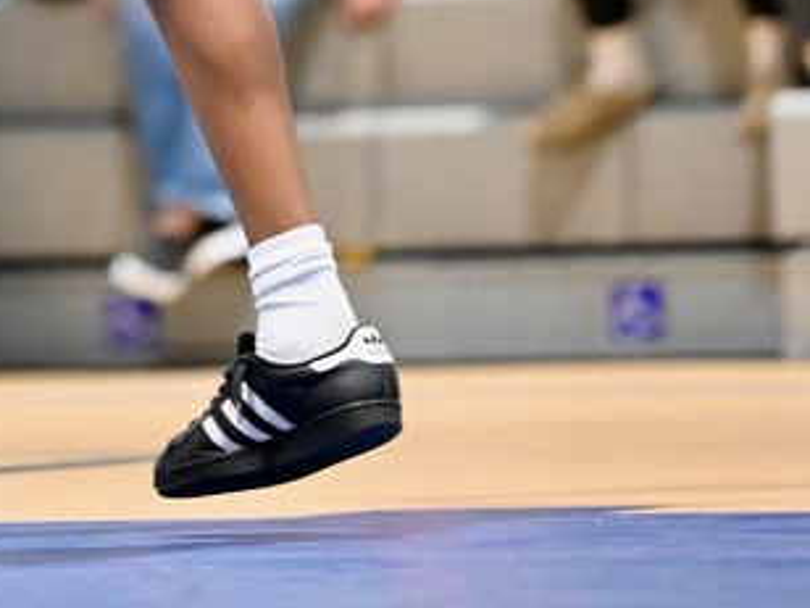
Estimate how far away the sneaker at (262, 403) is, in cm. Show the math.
Edges: (157, 459), (402, 429)
Physical span across the line of sight ≈ 23.1 cm
Span in pixels = √((402 - 157)² + (459 - 429)²) = 247 px
Focal length ≈ 11160 px
Distance from the camera = focal length · physical span / span in pixels = 11160 · 23.1 / 247 = 1043.7 cm
